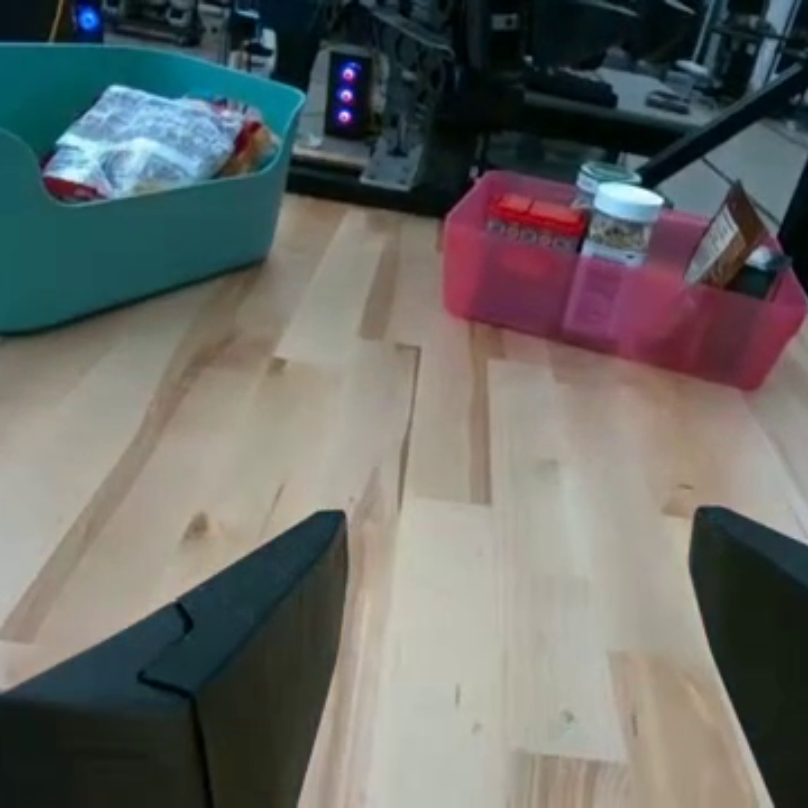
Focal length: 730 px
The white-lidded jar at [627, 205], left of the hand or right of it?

Right.

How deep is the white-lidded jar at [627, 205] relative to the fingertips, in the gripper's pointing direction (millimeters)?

Approximately 390 mm.

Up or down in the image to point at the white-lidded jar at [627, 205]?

Up.

